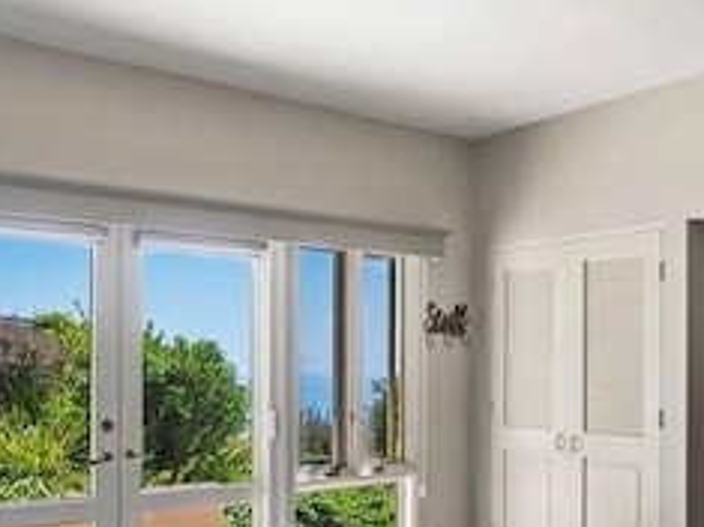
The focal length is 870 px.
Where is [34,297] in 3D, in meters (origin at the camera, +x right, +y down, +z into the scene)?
(-1.38, 0.17, 3.84)

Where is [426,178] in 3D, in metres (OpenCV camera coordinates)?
(0.44, -0.47, 5.18)

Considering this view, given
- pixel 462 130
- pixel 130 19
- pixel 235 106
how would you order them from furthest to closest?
pixel 462 130, pixel 235 106, pixel 130 19

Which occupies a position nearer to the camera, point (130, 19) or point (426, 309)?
point (130, 19)

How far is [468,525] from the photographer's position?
515 centimetres

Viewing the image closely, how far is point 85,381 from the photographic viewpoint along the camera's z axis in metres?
3.88

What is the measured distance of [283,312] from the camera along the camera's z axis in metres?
4.47

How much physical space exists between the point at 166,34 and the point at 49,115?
0.61 metres

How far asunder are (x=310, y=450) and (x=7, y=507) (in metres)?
1.57

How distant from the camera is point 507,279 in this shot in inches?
202

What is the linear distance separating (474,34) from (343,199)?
1296 millimetres

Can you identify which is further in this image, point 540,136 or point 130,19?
point 540,136

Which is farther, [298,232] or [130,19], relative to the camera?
[298,232]

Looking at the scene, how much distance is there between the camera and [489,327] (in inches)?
205

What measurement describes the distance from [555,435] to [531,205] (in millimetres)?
1306

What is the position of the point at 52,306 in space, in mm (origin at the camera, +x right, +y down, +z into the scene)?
(-1314, 209, 3874)

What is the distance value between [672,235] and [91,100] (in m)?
2.78

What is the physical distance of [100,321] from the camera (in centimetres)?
393

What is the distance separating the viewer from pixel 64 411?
12.5ft

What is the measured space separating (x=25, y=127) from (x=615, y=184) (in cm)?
283

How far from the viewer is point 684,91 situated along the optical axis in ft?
14.1

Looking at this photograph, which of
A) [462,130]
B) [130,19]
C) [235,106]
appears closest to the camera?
[130,19]

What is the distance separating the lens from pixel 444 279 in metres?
5.19
